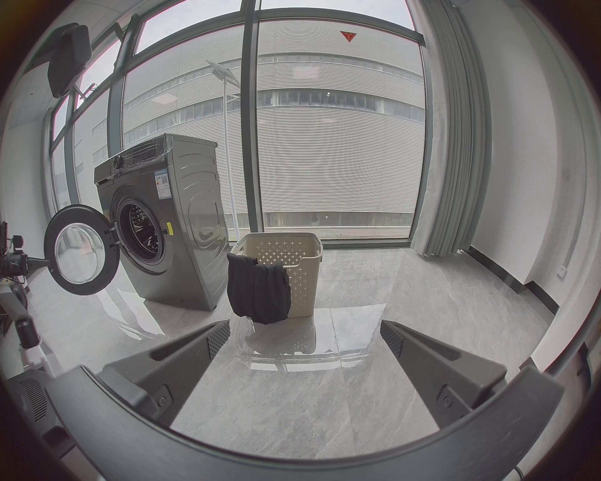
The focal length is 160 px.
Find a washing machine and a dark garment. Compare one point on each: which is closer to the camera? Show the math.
Washing machine: at (161, 221), depth ≈ 52.9 cm
Dark garment: at (272, 286), depth ≈ 59.0 cm
Compare the depths: 52.9 < 59.0
Closer: washing machine
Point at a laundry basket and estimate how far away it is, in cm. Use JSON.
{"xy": [299, 251], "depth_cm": 84.7}
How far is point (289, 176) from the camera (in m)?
1.218
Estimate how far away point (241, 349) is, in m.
0.579
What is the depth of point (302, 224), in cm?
139.4
